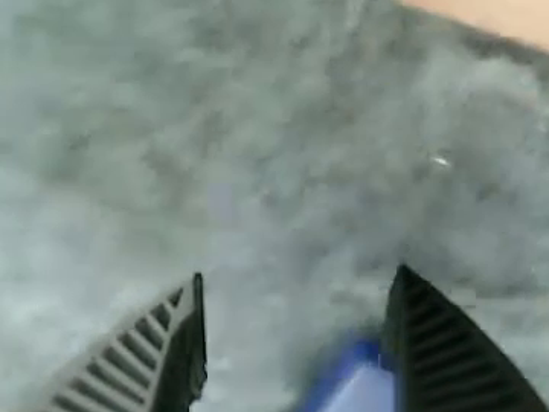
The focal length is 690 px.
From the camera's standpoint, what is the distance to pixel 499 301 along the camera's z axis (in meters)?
0.138

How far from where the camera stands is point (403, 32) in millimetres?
114

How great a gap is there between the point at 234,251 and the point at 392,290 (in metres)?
0.031

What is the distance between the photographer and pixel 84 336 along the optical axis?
0.461 ft

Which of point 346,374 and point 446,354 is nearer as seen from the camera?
point 446,354

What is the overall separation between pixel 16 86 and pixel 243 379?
7.3 centimetres

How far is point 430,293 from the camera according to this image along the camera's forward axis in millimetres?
118

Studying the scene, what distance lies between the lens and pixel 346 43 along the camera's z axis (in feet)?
0.379

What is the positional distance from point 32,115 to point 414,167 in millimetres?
68

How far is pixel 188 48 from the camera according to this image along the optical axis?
116 millimetres

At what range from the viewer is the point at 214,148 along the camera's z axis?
123 mm

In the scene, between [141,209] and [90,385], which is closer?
[90,385]

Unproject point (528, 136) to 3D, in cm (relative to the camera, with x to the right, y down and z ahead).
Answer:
(4.4, -1.2, 12.2)

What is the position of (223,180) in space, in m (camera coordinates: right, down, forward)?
(-0.009, -0.005, 0.126)

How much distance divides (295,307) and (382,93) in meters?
0.045

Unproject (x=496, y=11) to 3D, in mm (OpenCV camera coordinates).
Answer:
(33, -29, 105)

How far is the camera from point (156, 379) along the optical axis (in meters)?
0.097

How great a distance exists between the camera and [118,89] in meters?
0.119

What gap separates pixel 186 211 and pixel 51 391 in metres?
0.044
